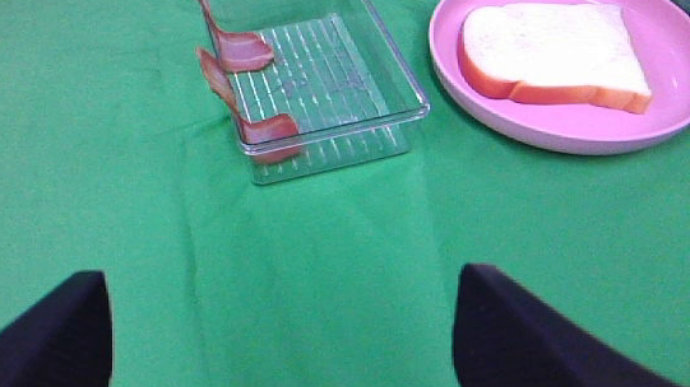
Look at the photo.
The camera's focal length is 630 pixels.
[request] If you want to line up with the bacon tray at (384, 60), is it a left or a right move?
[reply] Right, judging by the image.
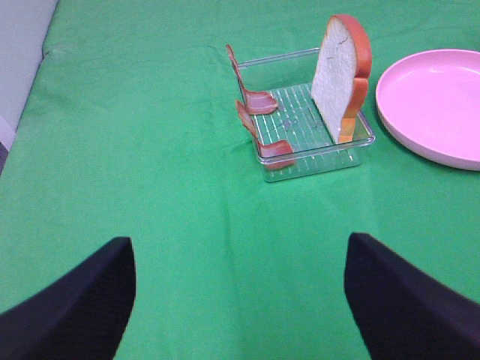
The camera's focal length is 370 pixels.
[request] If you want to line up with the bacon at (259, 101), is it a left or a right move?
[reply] Right, judging by the image.
